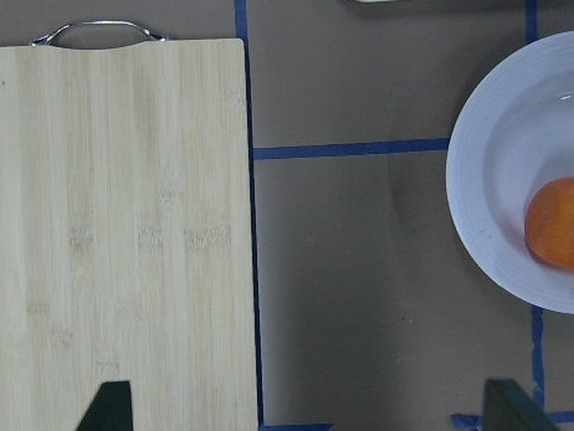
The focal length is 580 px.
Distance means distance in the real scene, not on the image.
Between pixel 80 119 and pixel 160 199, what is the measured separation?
0.307ft

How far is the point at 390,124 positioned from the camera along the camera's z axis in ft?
1.590

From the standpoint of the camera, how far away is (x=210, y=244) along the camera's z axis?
18.85 inches

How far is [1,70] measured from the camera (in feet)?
1.510

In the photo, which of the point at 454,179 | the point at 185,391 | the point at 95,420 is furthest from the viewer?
the point at 185,391

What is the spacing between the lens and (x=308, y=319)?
496mm

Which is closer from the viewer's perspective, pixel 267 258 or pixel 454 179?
pixel 454 179

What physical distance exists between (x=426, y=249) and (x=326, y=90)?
6.26 inches

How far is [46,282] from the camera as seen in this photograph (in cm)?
47.5

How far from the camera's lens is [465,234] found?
0.463 meters

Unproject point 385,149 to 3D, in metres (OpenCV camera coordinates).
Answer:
(0.083, -0.055, 0.486)

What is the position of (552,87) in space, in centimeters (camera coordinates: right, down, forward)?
(21.1, -10.2, 46.6)

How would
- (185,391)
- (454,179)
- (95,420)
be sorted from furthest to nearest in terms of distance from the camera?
(185,391)
(454,179)
(95,420)

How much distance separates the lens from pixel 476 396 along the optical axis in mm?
509

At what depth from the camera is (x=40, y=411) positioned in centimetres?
48.4

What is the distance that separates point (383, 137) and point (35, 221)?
0.299m

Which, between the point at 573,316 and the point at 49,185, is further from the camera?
the point at 573,316

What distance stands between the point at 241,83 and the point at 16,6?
0.651 ft

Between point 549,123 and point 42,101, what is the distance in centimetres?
41.9

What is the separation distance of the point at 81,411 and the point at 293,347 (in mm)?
187

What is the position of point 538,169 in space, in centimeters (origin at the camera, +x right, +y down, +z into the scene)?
(20.9, -3.9, 48.9)

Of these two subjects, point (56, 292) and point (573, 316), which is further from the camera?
point (573, 316)

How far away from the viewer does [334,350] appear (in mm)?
499
